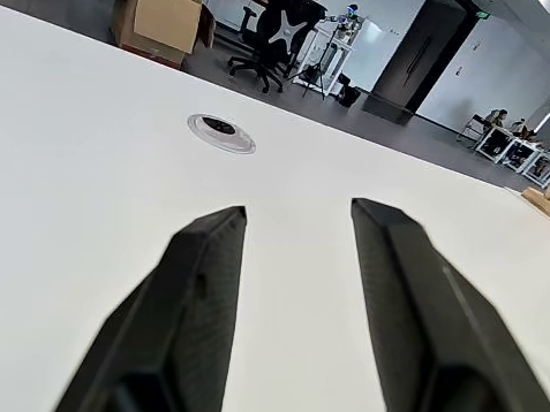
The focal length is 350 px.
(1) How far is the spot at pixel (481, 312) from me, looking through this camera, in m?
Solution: About 0.062 m
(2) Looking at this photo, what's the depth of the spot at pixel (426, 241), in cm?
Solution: About 7.2 cm
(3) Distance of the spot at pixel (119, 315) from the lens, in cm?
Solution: About 6.2 cm
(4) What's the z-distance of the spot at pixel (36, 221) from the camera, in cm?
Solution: About 18.6 cm
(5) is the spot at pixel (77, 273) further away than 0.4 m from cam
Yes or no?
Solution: No
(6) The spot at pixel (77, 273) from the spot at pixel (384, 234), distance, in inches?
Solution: About 6.3 in
